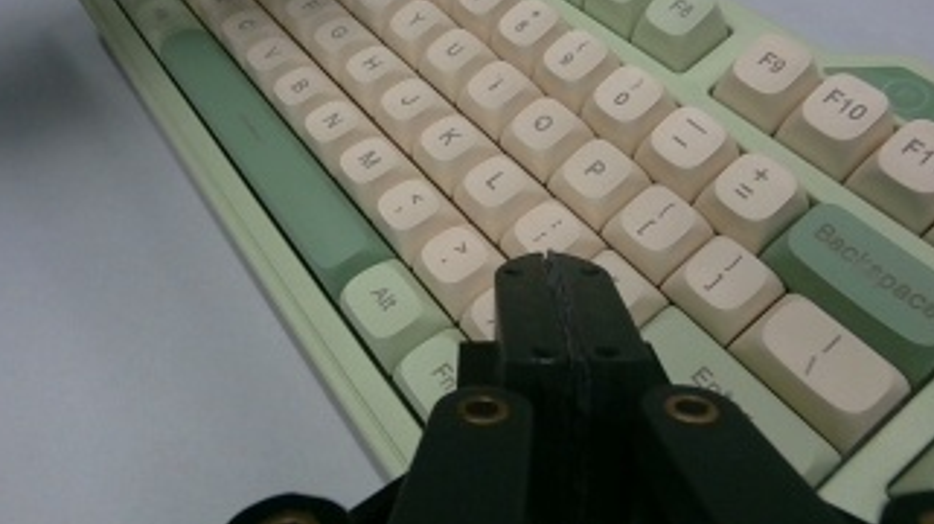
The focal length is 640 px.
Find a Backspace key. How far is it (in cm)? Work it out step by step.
Pixel: (880, 289)
Opposite edges: (845, 324), (901, 250)
Size in the image = sqrt((901 - 845)**2 + (324 - 250)**2) = 93 px
Real size ~ 1.8 cm
Distance from the camera = focal length * real size / size in the image = 640 * 1.8 / 93 = 12.4 cm
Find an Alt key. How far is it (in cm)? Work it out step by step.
Pixel: (382, 301)
Opposite edges: (361, 334), (418, 289)
Size in the image = sqrt((418 - 361)**2 + (334 - 289)**2) = 73 px
Real size ~ 1.6 cm
Distance from the camera = focal length * real size / size in the image = 640 * 1.6 / 73 = 14.0 cm
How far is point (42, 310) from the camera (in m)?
0.190
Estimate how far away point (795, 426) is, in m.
0.113
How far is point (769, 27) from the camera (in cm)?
16.1
